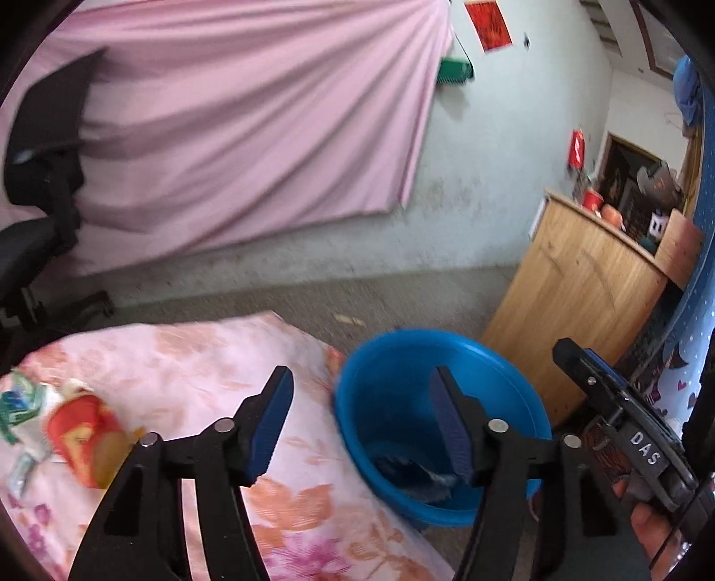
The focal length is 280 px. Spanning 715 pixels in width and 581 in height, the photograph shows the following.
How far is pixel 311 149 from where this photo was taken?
822 millimetres

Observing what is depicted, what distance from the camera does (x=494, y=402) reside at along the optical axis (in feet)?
1.13

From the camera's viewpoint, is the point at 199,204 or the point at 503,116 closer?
the point at 199,204

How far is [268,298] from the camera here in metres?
1.10

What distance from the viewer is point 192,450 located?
0.204 ft

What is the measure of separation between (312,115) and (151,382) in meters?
0.92

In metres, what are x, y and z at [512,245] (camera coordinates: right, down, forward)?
(1.272, -0.464, 1.993)

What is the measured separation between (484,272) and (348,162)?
1381 millimetres

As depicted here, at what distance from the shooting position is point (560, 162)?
172.9 cm

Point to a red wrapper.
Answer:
(85, 436)

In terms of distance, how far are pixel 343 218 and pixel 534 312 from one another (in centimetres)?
84.1

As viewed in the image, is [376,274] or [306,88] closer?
[306,88]

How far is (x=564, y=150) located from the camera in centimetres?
166.4

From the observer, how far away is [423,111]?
909 mm

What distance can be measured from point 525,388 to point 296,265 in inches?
40.79

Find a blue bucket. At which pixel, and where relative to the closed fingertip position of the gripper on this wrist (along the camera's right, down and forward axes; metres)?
[514,380], offset (0.219, 0.077, 0.200)

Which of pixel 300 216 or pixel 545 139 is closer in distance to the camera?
pixel 300 216

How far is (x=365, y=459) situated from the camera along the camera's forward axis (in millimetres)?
211

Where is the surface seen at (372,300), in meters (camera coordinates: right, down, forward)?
(0.062, -0.004, 1.257)
